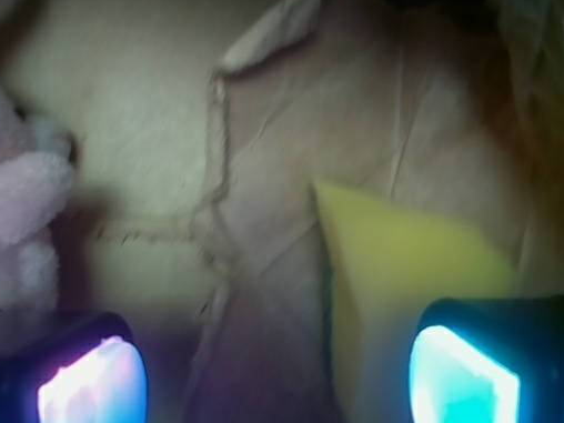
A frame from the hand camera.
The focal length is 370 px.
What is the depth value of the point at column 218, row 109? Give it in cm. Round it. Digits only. 9
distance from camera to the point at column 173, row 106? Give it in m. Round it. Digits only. 0.09
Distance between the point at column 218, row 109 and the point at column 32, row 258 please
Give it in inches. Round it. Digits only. 2
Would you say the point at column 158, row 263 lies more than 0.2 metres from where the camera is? nope
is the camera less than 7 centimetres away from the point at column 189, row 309 nope
